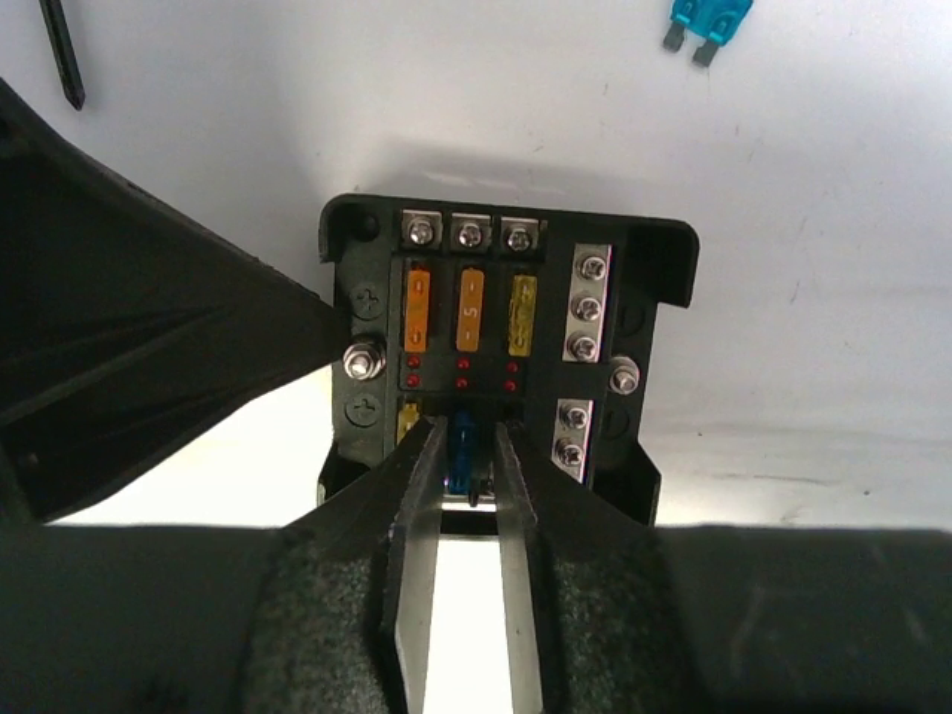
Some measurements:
1. How far away from the fingertips is the small blue fuse seen at x=702, y=23 in inches?
5.1 inches.
2. how far ahead along the gripper direction is the small yellow fuse seen at x=524, y=283
Give it in inches.
1.0 inches.
3. Quick one: lateral offset from the jaws to the small yellow fuse seen at x=524, y=283 in inches?
0.6 inches to the right.
